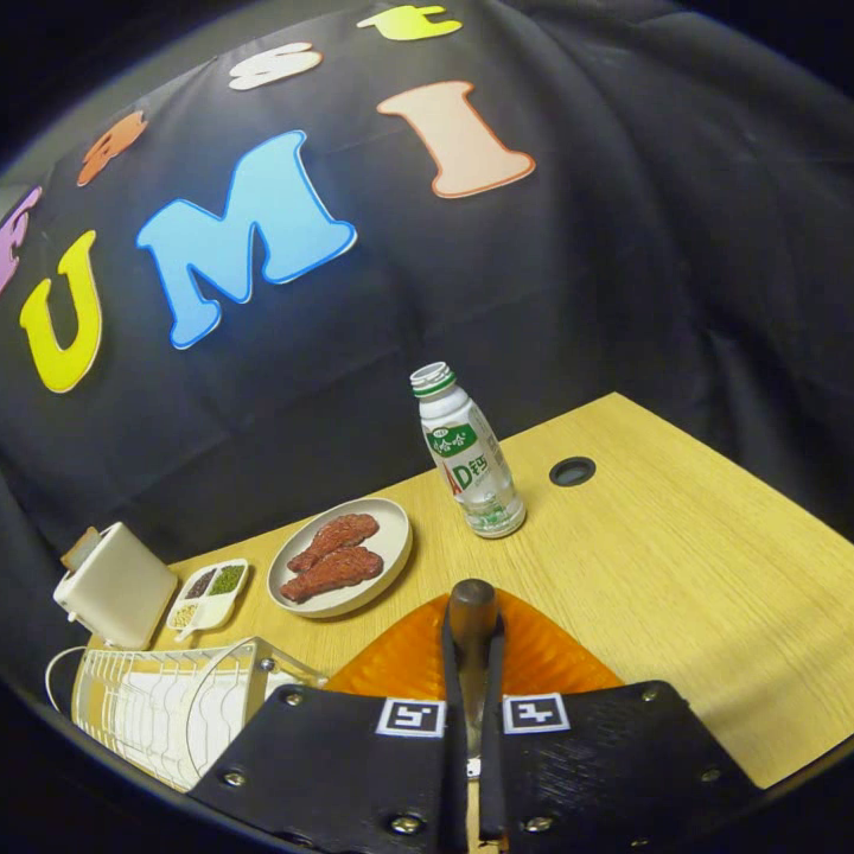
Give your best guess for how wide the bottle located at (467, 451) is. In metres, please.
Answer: 0.059
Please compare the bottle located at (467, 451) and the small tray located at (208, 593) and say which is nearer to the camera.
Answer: bottle
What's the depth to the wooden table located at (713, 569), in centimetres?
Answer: 23.7
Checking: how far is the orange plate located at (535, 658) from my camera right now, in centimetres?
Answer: 9.4
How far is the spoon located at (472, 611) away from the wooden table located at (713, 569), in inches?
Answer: 9.0
